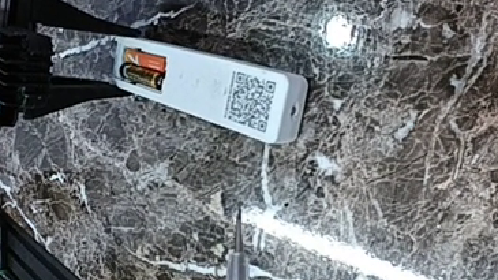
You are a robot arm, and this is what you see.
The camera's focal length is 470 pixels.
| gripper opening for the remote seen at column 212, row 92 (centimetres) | 3.6 |
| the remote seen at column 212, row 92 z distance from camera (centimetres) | 25.4 |
